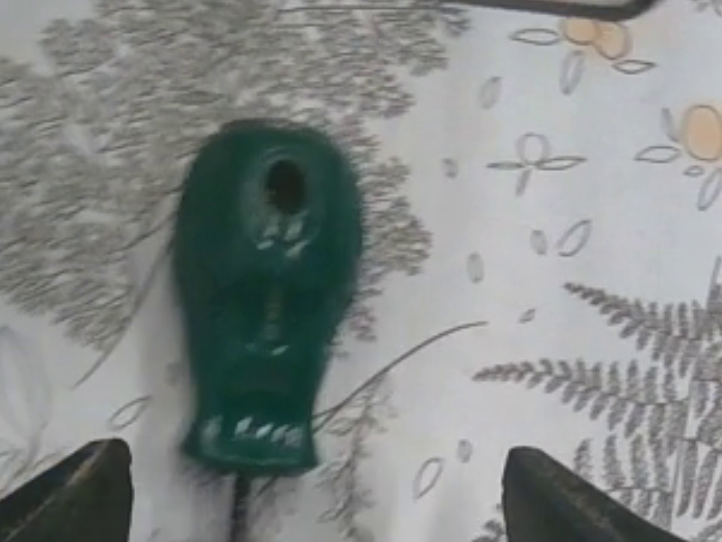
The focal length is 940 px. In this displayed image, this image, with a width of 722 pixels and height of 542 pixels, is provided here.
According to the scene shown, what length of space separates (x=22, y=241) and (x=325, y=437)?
68 millimetres

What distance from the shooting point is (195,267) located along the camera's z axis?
0.156 m

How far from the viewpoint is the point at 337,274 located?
0.521 feet

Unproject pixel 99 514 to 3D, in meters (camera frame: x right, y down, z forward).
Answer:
(-0.037, 0.034, 0.128)

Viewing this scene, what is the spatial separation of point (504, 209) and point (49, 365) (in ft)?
0.318

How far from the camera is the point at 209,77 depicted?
0.622 feet

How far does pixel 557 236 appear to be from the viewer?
201 millimetres

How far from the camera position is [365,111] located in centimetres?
19.6

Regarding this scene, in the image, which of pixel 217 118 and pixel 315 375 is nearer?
pixel 315 375

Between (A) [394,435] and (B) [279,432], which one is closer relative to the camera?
(B) [279,432]

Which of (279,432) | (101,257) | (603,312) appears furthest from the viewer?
(603,312)

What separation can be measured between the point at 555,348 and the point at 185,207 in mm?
84

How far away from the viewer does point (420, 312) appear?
19.0 cm

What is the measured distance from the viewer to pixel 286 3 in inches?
7.74

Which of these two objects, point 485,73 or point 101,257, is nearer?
point 101,257

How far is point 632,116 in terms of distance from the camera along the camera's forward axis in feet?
0.694

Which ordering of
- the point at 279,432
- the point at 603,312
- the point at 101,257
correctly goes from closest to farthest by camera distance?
1. the point at 279,432
2. the point at 101,257
3. the point at 603,312

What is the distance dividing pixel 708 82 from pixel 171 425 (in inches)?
5.55

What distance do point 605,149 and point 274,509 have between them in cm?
10.4

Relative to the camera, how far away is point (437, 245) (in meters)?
0.194

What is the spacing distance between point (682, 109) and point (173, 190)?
0.114 metres

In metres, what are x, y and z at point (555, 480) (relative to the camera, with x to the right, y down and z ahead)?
(0.026, 0.028, 0.124)

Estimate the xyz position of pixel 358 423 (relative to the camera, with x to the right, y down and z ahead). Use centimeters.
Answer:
(-0.1, 3.0, 18.3)
